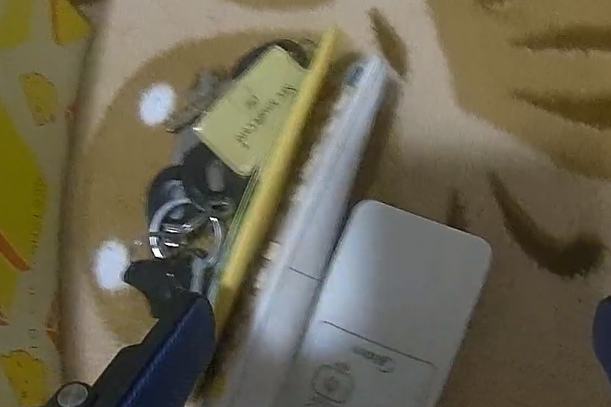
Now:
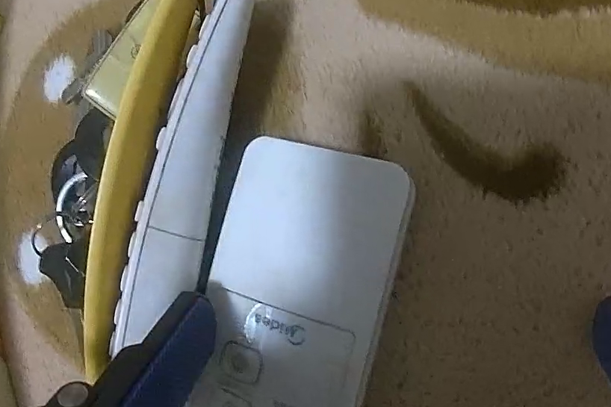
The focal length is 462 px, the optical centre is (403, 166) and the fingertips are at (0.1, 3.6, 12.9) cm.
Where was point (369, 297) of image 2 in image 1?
[450, 338]
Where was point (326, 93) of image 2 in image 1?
[421, 170]
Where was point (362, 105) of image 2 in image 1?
[451, 185]
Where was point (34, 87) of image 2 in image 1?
[129, 106]
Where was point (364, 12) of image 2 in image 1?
[458, 104]
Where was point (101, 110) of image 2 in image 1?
[209, 147]
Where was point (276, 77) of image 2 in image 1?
[382, 151]
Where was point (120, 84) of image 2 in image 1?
[239, 131]
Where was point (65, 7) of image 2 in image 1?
[165, 35]
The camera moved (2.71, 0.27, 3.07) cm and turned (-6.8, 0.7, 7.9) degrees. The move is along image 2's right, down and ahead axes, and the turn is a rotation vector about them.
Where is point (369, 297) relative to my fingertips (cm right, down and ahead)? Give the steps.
Same point in image 1: (450, 338)
Lens distortion: small
Corrected for the turn = (450, 338) rotated by (6.8, -0.7, -7.9) degrees = (461, 271)
Disparity in x = 461 - 369 = 92 px
Pixels from centre = 461 - 403 = 58 px
Depth = (focal length * move right - pixels from centre * move ahead) / disparity = (462 * 2.71 - 58 * 3.07) / 92 = (1252.02 - 178.06) / 92 = 1073.96 / 92 = 11.7 cm
Right of the camera = (x - centre x) * depth / focal length = (369 - 403) * 11.7 / 462 = -0.9 cm
Down from the camera = (y - centre y) * depth / focal length = (297 - 166) * 11.7 / 462 = 3.3 cm
From the fingertips = (right, down, depth) - fingertips = (-0.9, 3.3, 11.7) - (0.1, 3.6, 12.9) = (-1.0, -0.3, -1.2) cm
If I closed now, would that point be between the fingertips? yes
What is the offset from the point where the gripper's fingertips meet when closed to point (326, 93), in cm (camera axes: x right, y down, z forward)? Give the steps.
Same point in image 1: (421, 170)
Lens distortion: small
Corrected for the turn = (421, 170) rotated by (6.8, -0.7, -7.9) degrees = (412, 113)
Disparity in x = 412 - 326 = 86 px
Pixels from centre = 412 - 403 = 9 px
Depth = (focal length * move right - pixels from centre * move ahead) / disparity = (462 * 2.71 - 9 * 3.07) / 86 = (1252.02 - 27.63) / 86 = 1224.39 / 86 = 14.2 cm
Right of the camera = (x - centre x) * depth / focal length = (326 - 403) * 14.2 / 462 = -2.4 cm
Down from the camera = (y - centre y) * depth / focal length = (93 - 166) * 14.2 / 462 = -2.2 cm
From the fingertips = (right, down, depth) - fingertips = (-2.4, -2.2, 14.2) - (0.1, 3.6, 12.9) = (-2.5, -5.8, 1.3) cm
If I closed now, would that point be between the fingertips? no
